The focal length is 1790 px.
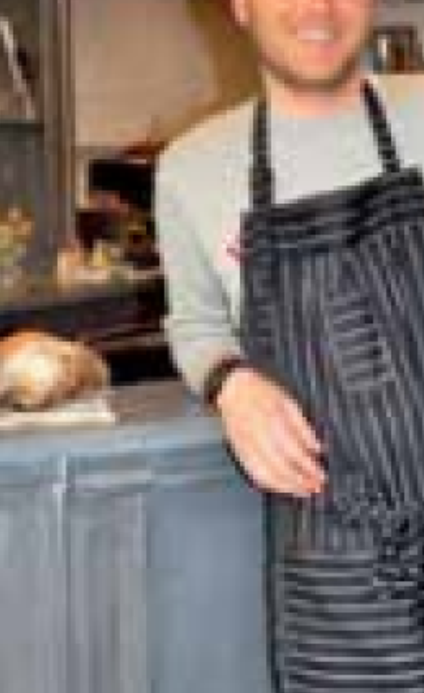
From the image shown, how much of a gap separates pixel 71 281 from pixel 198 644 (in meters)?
2.43

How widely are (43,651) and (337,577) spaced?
359mm

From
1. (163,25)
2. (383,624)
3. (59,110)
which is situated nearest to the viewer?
(383,624)

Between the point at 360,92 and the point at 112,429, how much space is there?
477mm

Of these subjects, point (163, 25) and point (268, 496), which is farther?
point (163, 25)

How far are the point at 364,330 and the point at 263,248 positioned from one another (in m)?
0.15

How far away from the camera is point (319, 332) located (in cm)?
195

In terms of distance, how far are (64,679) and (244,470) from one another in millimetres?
314

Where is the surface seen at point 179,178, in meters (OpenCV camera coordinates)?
(-0.04, -0.20, 2.11)

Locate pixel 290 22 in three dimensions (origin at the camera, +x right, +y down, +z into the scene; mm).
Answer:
(86, -356, 1960)

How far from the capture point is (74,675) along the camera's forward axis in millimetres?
2071

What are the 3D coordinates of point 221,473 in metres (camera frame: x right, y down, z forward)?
(0.01, 0.15, 2.16)

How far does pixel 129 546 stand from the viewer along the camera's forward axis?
208 cm

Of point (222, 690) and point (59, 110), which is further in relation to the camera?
point (59, 110)

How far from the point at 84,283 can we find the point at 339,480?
2.64 m

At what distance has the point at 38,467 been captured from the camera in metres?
2.03

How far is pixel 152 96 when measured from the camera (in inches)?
258

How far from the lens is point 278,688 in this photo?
213 centimetres

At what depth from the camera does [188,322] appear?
2.15 metres

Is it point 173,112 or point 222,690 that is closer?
point 222,690

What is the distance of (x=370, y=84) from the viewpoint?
204 cm

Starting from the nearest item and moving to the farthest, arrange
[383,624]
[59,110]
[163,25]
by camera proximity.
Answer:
1. [383,624]
2. [59,110]
3. [163,25]

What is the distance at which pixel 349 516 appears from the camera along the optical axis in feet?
6.37
